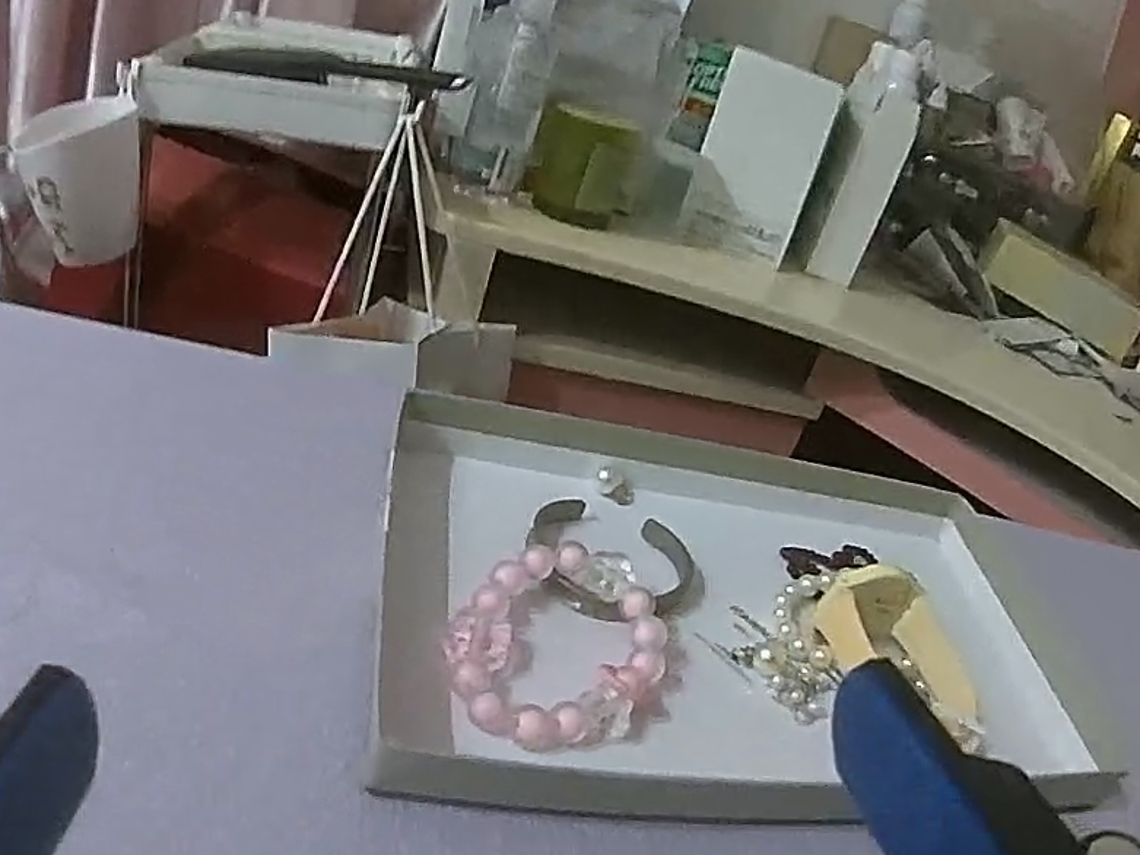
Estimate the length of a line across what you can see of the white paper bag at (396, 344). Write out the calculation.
Physical size ≈ 17.0 cm
Edges: (306, 324), (509, 371)
Size in the image = √((509 - 306)² + (371 - 324)²) = 208 px
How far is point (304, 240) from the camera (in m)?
0.746
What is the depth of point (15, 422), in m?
0.343
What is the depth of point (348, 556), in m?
0.328
